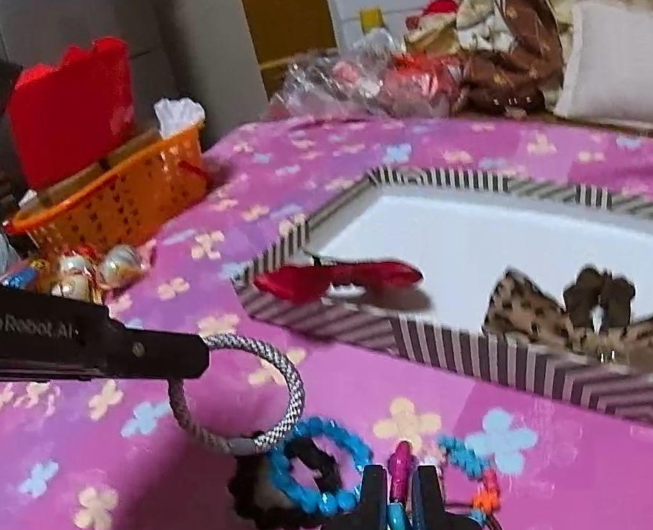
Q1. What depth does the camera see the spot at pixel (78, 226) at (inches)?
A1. 21.2 in

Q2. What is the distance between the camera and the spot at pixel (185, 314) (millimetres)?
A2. 416 mm

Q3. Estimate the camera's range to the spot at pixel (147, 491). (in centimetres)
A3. 24.4 cm

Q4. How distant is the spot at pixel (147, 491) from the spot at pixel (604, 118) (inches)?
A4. 38.5 in

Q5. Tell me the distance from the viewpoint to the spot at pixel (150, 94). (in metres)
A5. 1.412 m

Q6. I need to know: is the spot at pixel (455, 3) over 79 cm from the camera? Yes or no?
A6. yes

